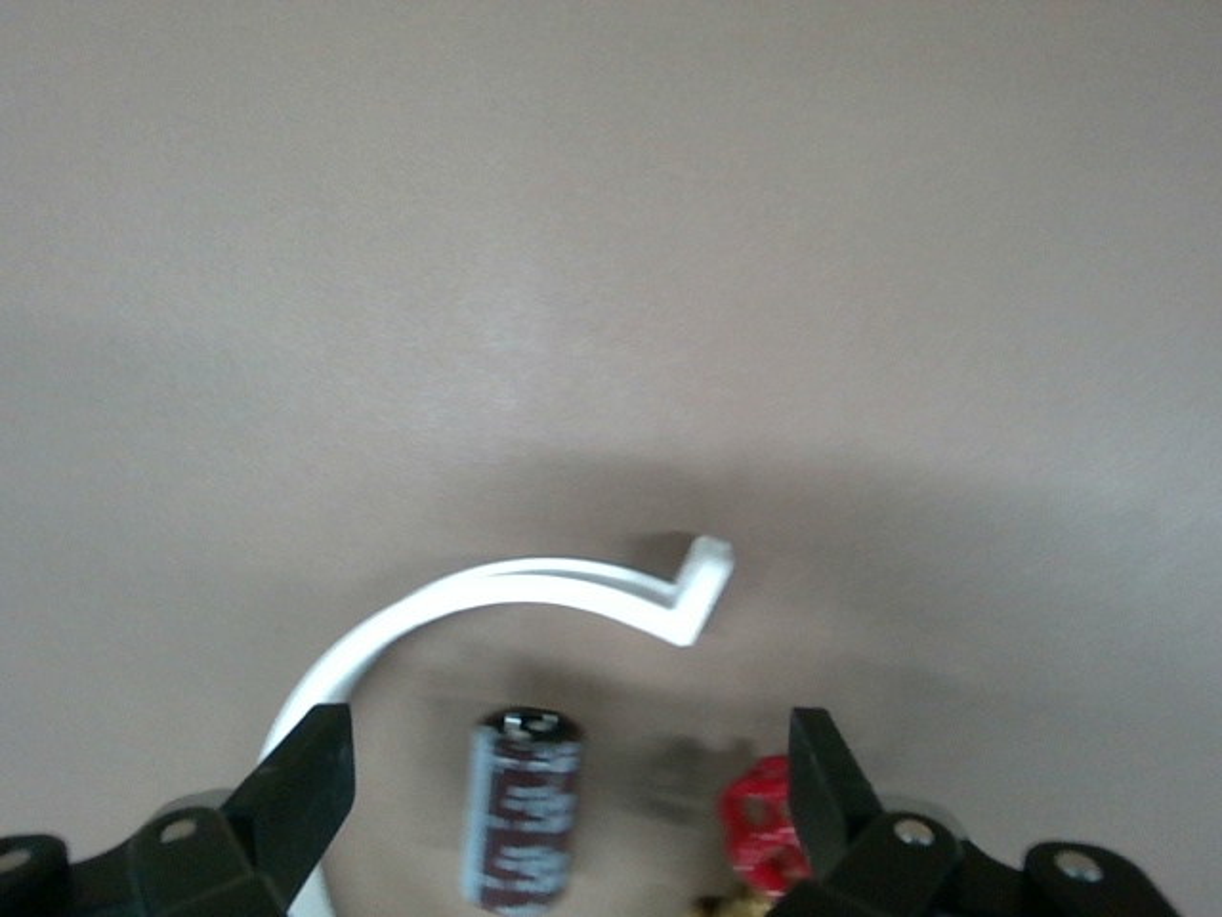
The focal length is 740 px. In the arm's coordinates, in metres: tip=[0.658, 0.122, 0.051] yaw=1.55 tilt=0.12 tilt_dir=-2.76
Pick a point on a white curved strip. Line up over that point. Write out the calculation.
White curved strip: at (669, 610)
Going straight down, the gripper lands at: (591, 679)
Offset right in the image ≈ 0.022 m
Offset up in the image ≈ 0.025 m
Image right, in the arm's axes = (cos(yaw), sin(yaw)) = (cos(1.55), sin(1.55)) = (0.021, 1.000)
Image up, in the arm's axes = (-sin(yaw), cos(yaw)) = (-1.000, 0.021)
Move = offset right * image right + offset up * image up = 0.022 * (0.021, 1.000) + 0.025 * (-1.000, 0.021) = (-0.025, 0.023) m
Target = tip + move = (0.658, 0.122) + (-0.025, 0.023) = (0.633, 0.145) m
Distance to move = sqrt((-0.025)^2 + 0.023^2) = 0.034 m
Lined up before moving (within 0.02 m)? 0.034 >= 0.02, so no
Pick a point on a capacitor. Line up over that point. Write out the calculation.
Capacitor: at (524, 746)
Going straight down, the gripper lands at: (591, 679)
Offset right in the image ≈ -0.016 m
Offset up in the image ≈ -0.010 m
Image right, in the arm's axes = (cos(yaw), sin(yaw)) = (cos(1.55), sin(1.55)) = (0.021, 1.000)
Image up, in the arm's axes = (-sin(yaw), cos(yaw)) = (-1.000, 0.021)
Move = offset right * image right + offset up * image up = -0.016 * (0.021, 1.000) + (-0.010) * (-1.000, 0.021) = (0.010, -0.016) m
Target = tip + move = (0.658, 0.122) + (0.010, -0.016) = (0.668, 0.106) m
Distance to move = sqrt(0.010^2 + (-0.016)^2) = 0.019 m
Lined up before moving (within 0.02 m)? 0.019 < 0.02, so yes
